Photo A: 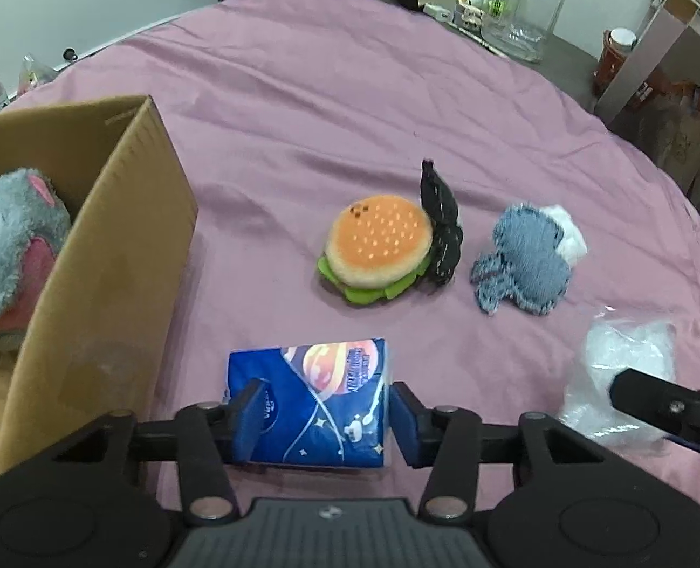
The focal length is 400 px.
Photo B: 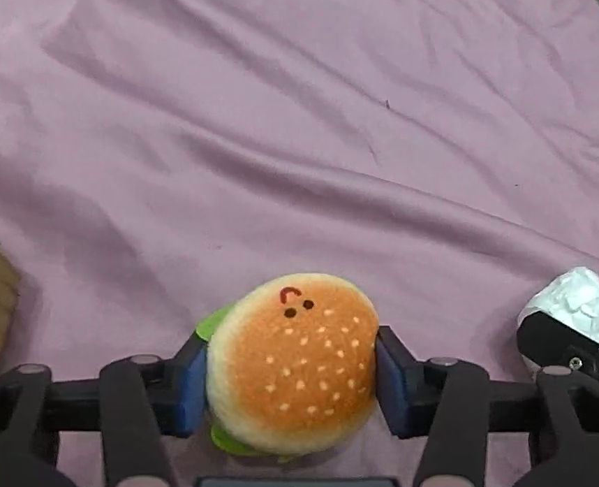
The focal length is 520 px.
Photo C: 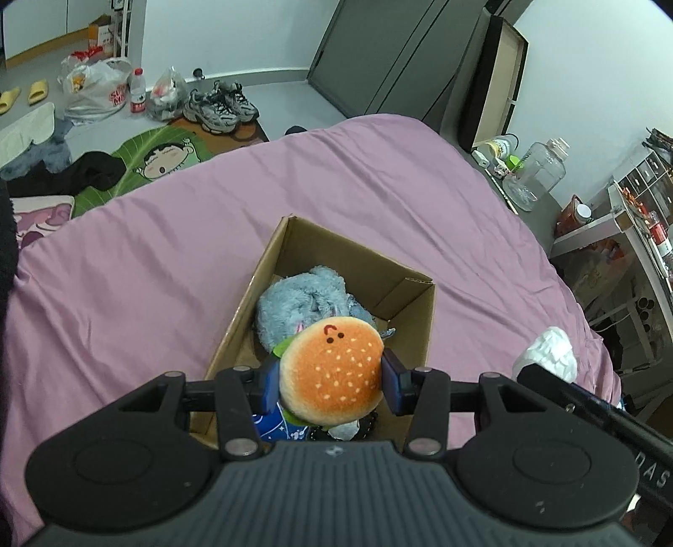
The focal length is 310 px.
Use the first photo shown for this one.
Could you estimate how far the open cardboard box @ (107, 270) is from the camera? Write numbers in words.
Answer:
Eleven centimetres.
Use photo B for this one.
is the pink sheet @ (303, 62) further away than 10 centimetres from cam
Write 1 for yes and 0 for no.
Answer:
1
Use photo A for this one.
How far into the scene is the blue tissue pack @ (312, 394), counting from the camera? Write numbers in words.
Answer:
Fourteen centimetres.
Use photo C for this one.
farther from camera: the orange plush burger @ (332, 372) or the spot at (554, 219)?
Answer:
The spot at (554, 219).
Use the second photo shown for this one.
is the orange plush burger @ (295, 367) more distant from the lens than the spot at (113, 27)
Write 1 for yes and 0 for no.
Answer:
0
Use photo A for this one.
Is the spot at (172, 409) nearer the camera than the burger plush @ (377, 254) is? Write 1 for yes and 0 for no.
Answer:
1
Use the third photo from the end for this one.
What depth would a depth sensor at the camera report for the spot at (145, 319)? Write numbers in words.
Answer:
Fourteen centimetres.
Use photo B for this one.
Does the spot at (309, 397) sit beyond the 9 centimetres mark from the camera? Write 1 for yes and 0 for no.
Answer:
1
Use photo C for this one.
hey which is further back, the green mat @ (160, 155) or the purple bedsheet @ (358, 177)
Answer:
The green mat.
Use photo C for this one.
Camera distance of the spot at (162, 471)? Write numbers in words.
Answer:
Five centimetres.
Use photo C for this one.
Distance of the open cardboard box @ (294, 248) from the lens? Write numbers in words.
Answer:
Twenty-eight centimetres.
